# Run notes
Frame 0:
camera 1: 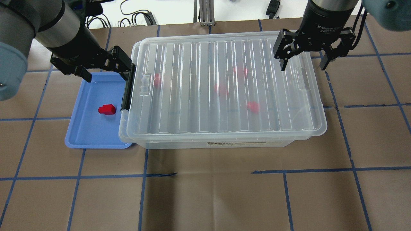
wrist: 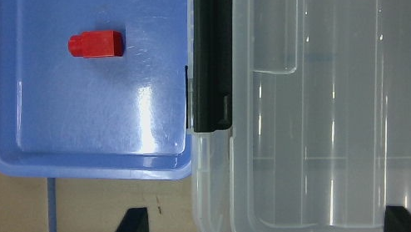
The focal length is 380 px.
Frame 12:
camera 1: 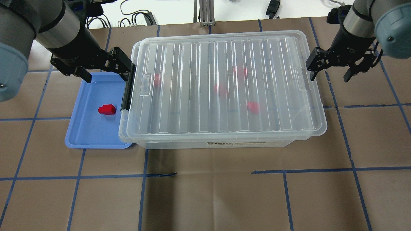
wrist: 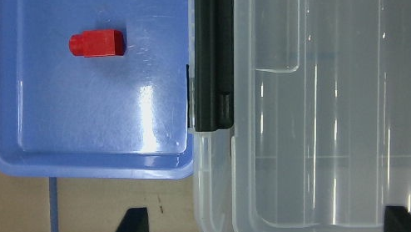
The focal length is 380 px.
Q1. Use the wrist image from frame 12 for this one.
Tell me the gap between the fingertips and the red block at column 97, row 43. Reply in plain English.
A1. Roughly 35.8 cm.

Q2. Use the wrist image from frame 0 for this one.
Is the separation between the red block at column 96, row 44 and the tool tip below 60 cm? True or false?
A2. True

